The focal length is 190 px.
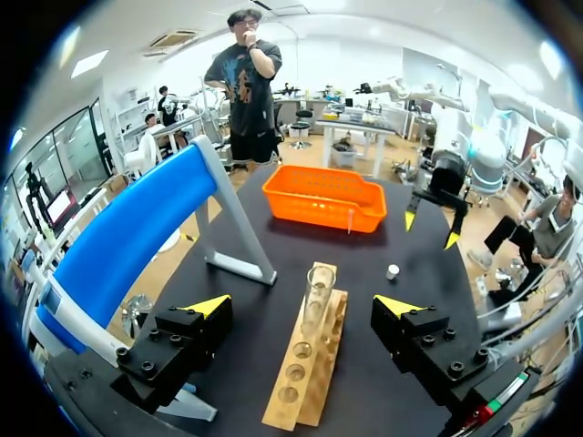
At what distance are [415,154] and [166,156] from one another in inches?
190.50

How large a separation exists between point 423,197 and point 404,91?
4.799ft

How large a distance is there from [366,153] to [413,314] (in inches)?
122.63

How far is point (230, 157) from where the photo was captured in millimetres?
2381

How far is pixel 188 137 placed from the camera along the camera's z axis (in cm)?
311.2

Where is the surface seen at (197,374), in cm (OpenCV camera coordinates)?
(-17.2, 24.4, 21.7)

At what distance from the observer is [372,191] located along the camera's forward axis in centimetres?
51.3

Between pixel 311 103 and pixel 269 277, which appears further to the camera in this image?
pixel 311 103

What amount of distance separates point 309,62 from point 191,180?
17.180 feet

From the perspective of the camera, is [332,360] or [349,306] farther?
[349,306]

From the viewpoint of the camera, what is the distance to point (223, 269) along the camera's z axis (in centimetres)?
38.2

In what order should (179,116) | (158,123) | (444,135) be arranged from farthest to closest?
1. (158,123)
2. (179,116)
3. (444,135)

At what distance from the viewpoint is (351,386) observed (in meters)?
0.215

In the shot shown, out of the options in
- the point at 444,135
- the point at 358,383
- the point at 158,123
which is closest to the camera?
the point at 358,383

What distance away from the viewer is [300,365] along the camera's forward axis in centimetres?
18.2

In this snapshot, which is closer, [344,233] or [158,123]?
[344,233]

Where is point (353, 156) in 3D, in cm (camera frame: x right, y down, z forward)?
(69.8, -93.8, 234.4)

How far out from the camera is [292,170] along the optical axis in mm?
539

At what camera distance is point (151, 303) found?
40.04 inches

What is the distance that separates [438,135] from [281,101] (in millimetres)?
3821

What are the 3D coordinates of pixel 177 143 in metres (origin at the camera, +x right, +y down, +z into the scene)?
(-2.377, -1.631, 2.918)

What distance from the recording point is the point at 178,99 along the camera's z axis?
1.786 meters

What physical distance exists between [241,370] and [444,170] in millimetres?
491
